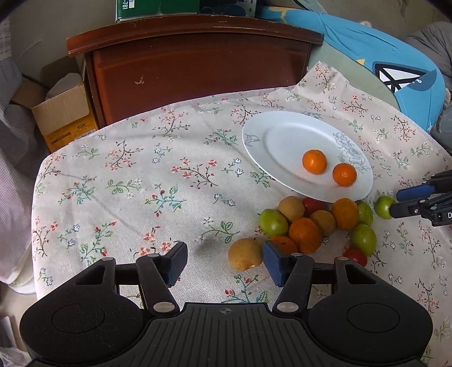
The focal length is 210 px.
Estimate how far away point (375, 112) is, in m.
0.321
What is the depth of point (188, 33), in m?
0.238
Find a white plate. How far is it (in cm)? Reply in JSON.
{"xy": [282, 141], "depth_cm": 29.3}
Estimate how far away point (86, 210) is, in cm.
19.2
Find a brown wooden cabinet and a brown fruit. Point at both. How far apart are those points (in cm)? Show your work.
Brown wooden cabinet: at (198, 65), depth ≈ 29.1 cm
Brown fruit: at (245, 254), depth ≈ 16.2 cm
Difference across the image ≈ 26.3 cm
Depth difference = 29.1 − 16.2 = 12.9 cm
Straight-line distance = √(difference across the image² + depth difference²) = √(26.3² + 12.9²) = 29.3 cm
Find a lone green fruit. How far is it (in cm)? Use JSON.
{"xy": [383, 207], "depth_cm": 21.2}
